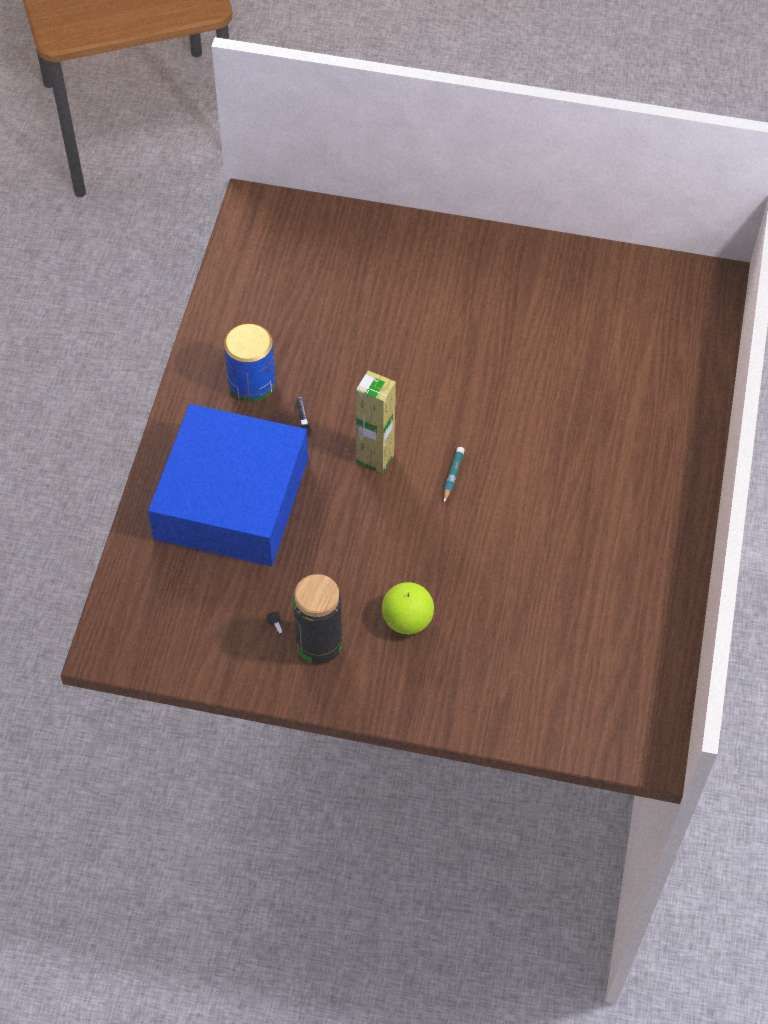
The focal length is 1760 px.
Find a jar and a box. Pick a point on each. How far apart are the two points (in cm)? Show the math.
Jar: pixel (318, 619), depth ≈ 240.6 cm
Box: pixel (375, 421), depth ≈ 258.7 cm
Offset in the image plane ≈ 29.0 cm
Depth offset = 258.7 - 240.6 = 18.1 cm
Straight-line distance = sqrt(offset in the image plane^2 + depth offset^2) = sqrt(29.0^2 + 18.1^2) = 34.2 cm
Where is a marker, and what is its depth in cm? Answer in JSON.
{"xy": [453, 472], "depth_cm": 268.4}
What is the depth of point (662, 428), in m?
2.745
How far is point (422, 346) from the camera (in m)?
2.827
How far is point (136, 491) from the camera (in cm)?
267.5
